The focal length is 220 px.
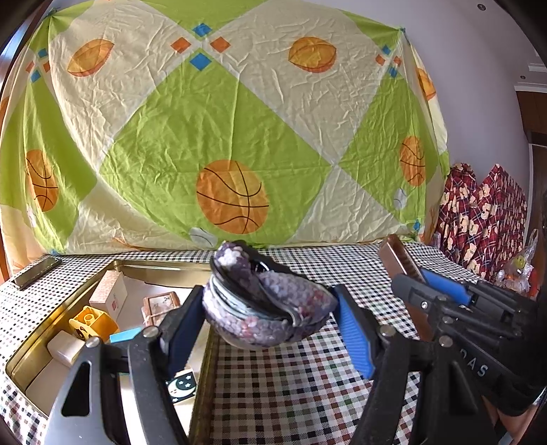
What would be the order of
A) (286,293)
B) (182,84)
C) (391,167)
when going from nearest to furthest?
(286,293) → (182,84) → (391,167)

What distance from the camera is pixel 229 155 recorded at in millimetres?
421

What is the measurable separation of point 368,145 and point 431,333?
19.89 inches

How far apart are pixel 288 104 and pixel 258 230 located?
0.959 ft

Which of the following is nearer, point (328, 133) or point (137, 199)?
point (137, 199)

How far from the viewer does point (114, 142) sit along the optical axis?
1.113ft

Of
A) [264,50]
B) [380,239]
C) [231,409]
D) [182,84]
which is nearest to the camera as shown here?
[231,409]

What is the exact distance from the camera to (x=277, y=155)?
0.450 meters

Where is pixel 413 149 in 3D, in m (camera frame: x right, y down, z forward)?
(0.442, -0.235, 0.547)

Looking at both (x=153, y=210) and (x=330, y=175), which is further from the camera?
(x=330, y=175)

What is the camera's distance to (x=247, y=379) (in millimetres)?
167

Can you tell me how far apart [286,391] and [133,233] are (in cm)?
45.0

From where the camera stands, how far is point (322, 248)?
0.535 m

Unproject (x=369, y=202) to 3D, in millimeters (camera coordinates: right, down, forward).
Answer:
(259, -57, 542)

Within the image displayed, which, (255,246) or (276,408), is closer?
(276,408)

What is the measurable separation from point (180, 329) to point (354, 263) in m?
0.441

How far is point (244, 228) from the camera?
46.9 centimetres

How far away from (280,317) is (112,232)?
0.492 metres

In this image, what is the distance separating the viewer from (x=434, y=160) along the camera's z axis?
619 mm

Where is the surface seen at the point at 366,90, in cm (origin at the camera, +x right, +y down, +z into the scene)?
(25.5, -36.6, 47.3)

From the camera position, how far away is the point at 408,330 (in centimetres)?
22.9

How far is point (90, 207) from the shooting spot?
0.366 m

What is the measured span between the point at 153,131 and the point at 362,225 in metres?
0.555
